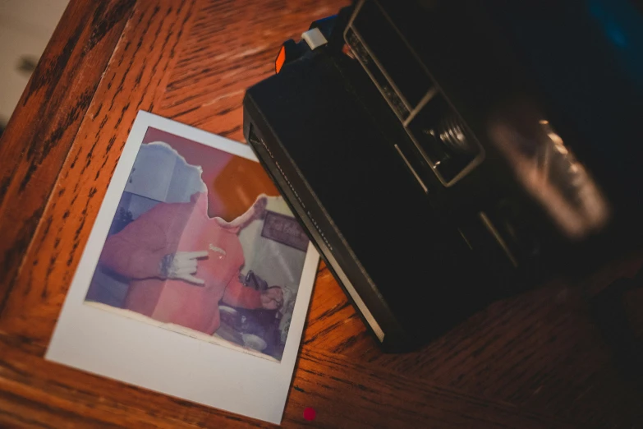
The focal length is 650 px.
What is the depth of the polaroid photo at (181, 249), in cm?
25.7
